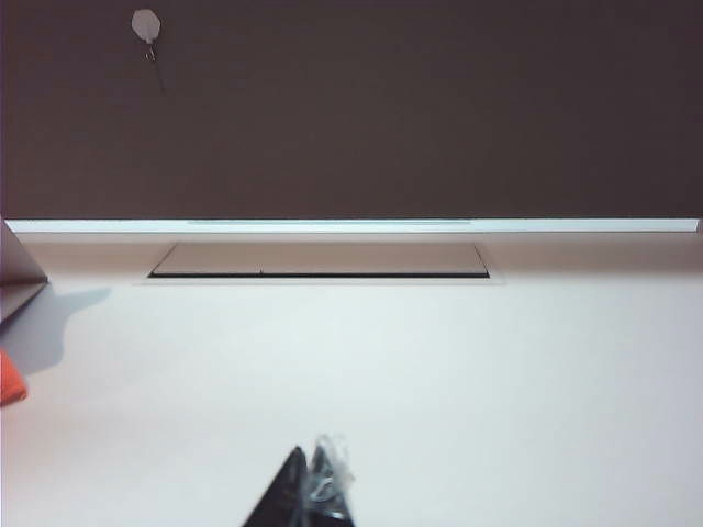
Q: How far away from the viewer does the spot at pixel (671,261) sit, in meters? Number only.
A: 0.574
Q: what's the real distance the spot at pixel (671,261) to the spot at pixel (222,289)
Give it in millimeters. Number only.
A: 503
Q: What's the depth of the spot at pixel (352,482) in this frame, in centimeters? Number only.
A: 29.2
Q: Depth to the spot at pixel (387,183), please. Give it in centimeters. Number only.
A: 62.6
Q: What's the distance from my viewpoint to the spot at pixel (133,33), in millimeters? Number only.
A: 553
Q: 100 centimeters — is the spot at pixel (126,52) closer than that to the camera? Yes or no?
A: Yes
